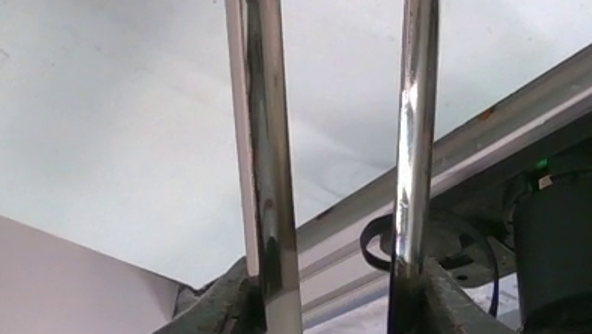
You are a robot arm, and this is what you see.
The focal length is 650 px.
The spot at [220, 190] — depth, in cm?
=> 31.7 cm
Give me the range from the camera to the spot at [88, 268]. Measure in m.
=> 0.457 m
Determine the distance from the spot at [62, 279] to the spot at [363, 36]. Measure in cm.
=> 30.8 cm
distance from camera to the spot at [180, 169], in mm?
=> 306 mm
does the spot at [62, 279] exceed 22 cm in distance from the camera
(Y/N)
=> Y
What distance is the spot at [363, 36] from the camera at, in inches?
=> 8.8 in
